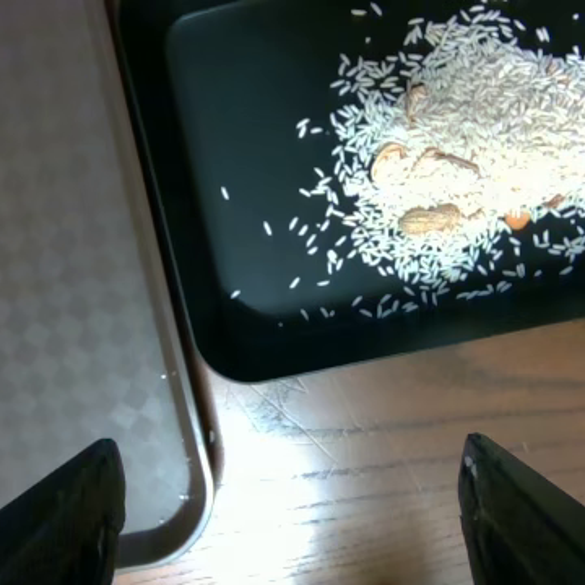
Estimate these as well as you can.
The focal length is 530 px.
The gripper is lined up with the black tray at (x=229, y=62) once it moves 2.6 centimeters left and 6.6 centimeters up.
Depth-wise, along the approach, the black tray at (x=229, y=62) lies in front of the fingers by 20.7 centimeters.
